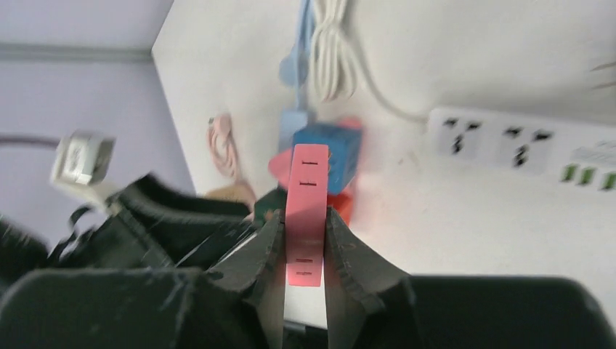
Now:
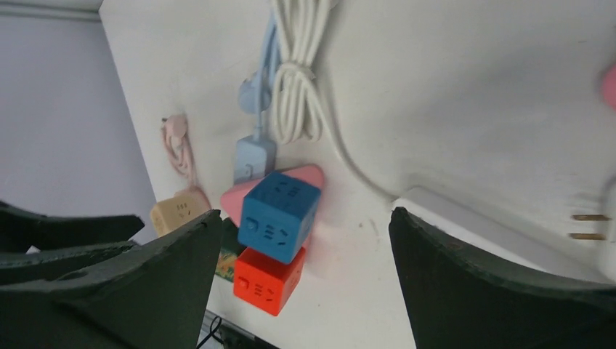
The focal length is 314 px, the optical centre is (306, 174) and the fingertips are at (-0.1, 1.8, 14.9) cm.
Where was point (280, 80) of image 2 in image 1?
[316, 44]
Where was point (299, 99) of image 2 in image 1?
[333, 55]
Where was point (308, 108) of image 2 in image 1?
[342, 63]
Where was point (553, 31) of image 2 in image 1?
out of view
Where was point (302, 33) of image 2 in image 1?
out of view
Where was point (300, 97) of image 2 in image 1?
[334, 53]
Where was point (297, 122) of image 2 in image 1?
[333, 76]
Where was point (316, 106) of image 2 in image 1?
[349, 56]
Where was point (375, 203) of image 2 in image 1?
[411, 133]
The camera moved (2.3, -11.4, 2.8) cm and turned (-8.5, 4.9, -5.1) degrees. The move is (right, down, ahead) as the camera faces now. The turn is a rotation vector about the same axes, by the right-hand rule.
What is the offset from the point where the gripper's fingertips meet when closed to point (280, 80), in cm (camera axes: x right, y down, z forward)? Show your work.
In image 1: (316, 44)
Lens distortion: small
Without the rotation = (316, 44) rotated by (8.5, -4.9, 5.1) degrees = (303, -14)
Shift in y = -14 - 80 = -94 px
Pixels from centre = -14 - 174 = -188 px
Depth = (focal length * move down - pixels from centre * move ahead) / shift = (314 * (-11.4) - (-188) * 2.8) / (-94) = (-3579.6 - (-526.4)) / (-94) = -3053.2 / (-94) = 32.5 cm
Right of the camera = (x - centre x) * depth / focal length = (280 - 306) * 32.5 / 314 = -2.7 cm
Down from the camera = (y - centre y) * depth / focal length = (80 - 174) * 32.5 / 314 = -9.7 cm
Offset = (right, down, depth) - fingertips = (-2.7, -9.7, 32.5) - (-0.1, 1.8, 14.9) = (-2.6, -11.5, 17.6) cm
If I closed now, would that point be between the fingertips? no
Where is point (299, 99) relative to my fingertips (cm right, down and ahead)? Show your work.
In image 1: (333, 55)
Lens distortion: small
Without the rotation = (333, 55) rotated by (8.5, -4.9, 5.1) degrees = (320, 1)
Shift in y = 1 - 99 = -98 px
Pixels from centre = 1 - 174 = -173 px
Depth = (focal length * move down - pixels from centre * move ahead) / shift = (314 * (-11.4) - (-173) * 2.8) / (-98) = (-3579.6 - (-484.4)) / (-98) = -3095.2 / (-98) = 31.6 cm
Right of the camera = (x - centre x) * depth / focal length = (299 - 306) * 31.6 / 314 = -0.7 cm
Down from the camera = (y - centre y) * depth / focal length = (99 - 174) * 31.6 / 314 = -7.5 cm
Offset = (right, down, depth) - fingertips = (-0.7, -7.5, 31.6) - (-0.1, 1.8, 14.9) = (-0.6, -9.3, 16.7) cm
If I closed now, would that point be between the fingertips? no
